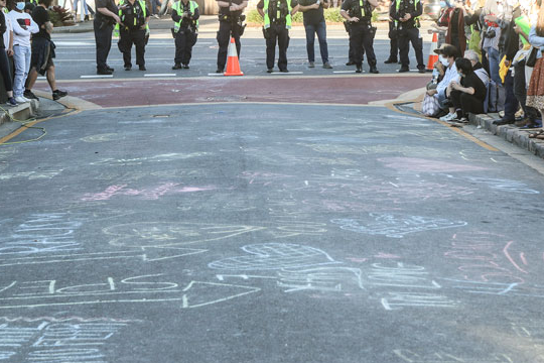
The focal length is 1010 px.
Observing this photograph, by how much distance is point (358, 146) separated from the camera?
1168 cm

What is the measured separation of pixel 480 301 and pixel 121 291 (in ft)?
6.84

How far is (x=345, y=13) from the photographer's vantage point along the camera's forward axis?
21.3 metres

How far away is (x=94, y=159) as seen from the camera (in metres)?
11.0

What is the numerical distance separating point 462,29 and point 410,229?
9.92 meters

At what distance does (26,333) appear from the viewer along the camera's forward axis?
5285 mm

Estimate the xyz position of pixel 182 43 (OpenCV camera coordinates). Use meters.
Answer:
(-1.91, -2.95, 21.67)

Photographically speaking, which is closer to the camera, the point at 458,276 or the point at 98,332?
the point at 98,332

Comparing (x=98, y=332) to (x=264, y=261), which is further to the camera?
(x=264, y=261)

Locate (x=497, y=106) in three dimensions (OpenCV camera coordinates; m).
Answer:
(3.30, -1.10, 14.89)

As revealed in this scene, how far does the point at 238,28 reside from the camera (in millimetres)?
21631

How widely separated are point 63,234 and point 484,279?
3127 mm

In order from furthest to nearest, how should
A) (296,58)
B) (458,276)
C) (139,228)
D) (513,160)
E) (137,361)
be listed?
(296,58)
(513,160)
(139,228)
(458,276)
(137,361)

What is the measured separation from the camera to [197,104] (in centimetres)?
1614

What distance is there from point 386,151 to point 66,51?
640 inches

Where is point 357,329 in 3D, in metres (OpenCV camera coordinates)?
(0.44, 0.77, 5.29)

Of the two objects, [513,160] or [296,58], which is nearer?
[513,160]

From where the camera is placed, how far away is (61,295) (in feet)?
19.5

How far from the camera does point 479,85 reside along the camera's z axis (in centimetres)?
1462

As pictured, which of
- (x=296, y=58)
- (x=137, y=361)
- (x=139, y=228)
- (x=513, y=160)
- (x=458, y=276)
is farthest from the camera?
(x=296, y=58)

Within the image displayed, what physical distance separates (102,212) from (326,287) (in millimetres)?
2847

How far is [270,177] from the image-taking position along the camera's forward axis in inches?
379

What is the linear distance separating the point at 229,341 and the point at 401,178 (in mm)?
4922
